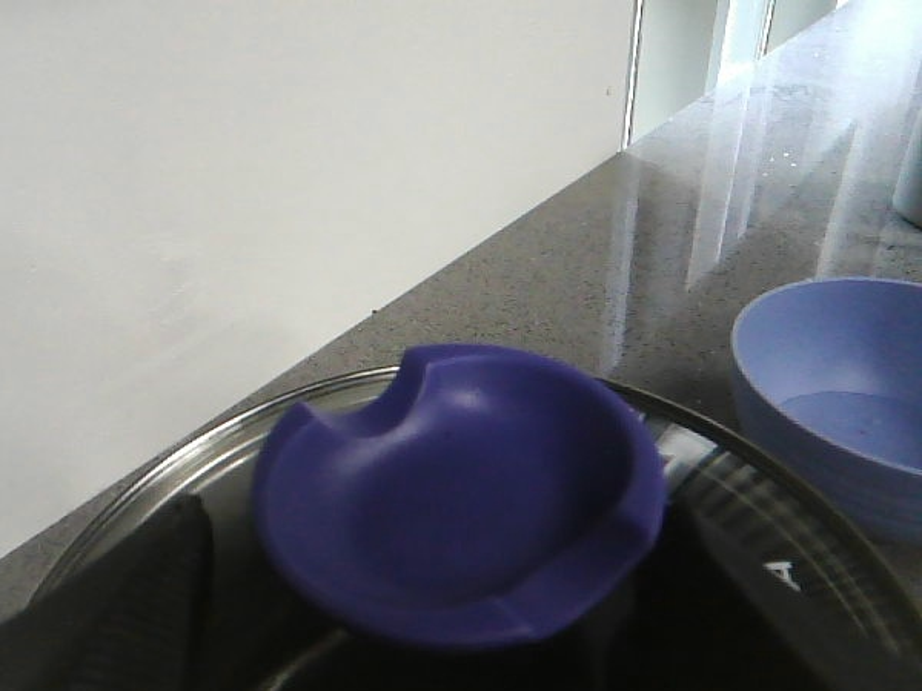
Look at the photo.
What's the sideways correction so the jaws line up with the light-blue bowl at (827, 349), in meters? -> 0.22 m to the right
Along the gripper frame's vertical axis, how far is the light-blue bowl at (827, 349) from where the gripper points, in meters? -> 0.08 m down
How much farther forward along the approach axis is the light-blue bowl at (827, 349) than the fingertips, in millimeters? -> 280 mm
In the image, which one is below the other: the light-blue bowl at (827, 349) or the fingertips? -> the fingertips
